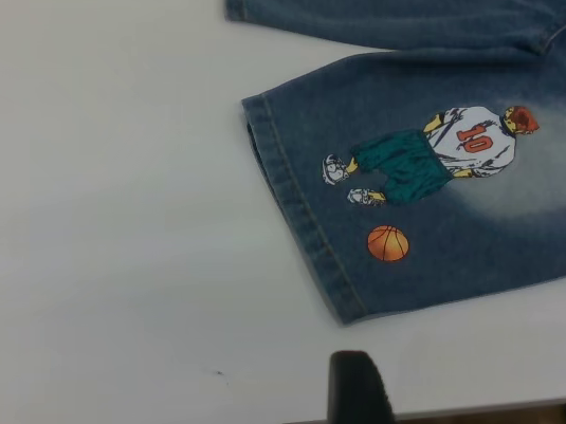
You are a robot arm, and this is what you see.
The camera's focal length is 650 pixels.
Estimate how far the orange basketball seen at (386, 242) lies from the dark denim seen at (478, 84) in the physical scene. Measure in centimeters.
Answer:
Straight line: 14.9 cm.
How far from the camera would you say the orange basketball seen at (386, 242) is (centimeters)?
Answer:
It's roughly 40.0 cm from the lens.
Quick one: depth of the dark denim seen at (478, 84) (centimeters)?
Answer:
It's about 46.1 cm away.
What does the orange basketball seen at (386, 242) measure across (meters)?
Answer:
Just about 0.024 m.
